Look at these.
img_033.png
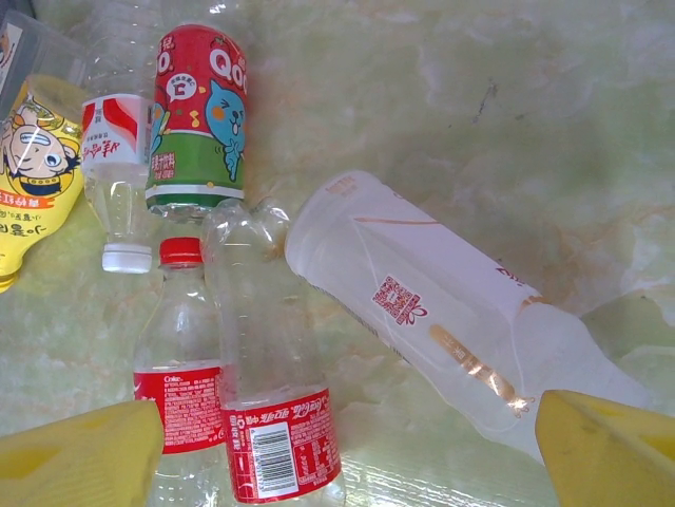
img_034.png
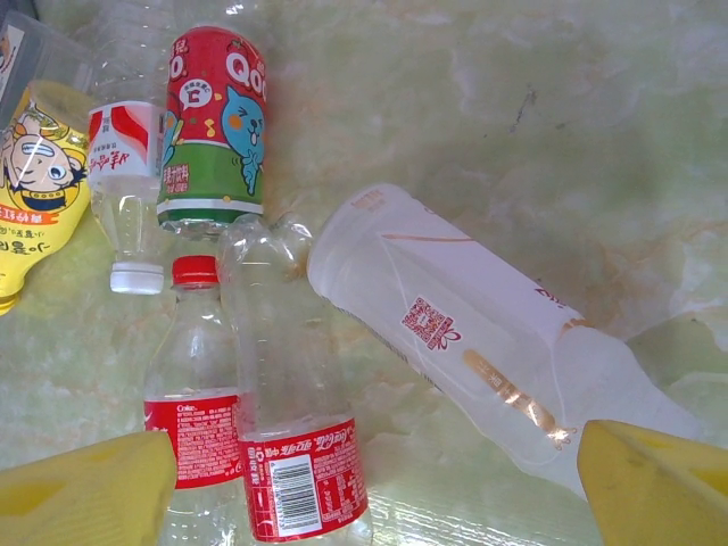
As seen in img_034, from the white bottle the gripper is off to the left.
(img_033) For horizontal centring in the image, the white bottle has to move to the left.
